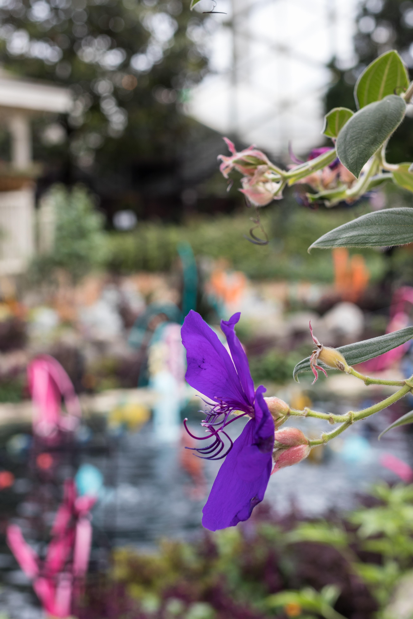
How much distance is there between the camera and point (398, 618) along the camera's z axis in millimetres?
1585

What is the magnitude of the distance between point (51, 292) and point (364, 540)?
6308mm

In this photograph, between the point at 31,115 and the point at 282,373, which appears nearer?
the point at 282,373

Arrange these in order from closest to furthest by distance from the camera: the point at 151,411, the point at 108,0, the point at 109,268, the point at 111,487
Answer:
the point at 111,487 → the point at 151,411 → the point at 109,268 → the point at 108,0

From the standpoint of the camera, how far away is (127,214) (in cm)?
1216

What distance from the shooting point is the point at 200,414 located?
14.7ft

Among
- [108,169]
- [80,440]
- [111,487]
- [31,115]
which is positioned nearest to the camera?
[111,487]

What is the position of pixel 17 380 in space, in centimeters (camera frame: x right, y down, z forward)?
(-161, 61, 491)

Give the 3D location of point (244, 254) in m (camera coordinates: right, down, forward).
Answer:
(0.72, -1.04, 11.02)

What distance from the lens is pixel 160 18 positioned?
47.6ft

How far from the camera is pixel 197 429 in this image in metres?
4.40

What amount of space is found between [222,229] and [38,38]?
6984mm

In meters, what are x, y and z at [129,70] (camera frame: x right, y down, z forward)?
(-1.92, -5.98, 14.41)

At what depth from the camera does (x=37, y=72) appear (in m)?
14.0

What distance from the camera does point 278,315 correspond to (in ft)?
24.4

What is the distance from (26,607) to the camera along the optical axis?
245cm

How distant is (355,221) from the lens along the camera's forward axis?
0.97 feet

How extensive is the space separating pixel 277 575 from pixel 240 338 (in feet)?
11.9

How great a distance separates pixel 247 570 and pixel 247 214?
8.72 m

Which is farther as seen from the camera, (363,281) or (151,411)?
(363,281)

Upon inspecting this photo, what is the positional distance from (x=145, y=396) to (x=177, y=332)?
0.96 m

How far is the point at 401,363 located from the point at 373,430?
141cm
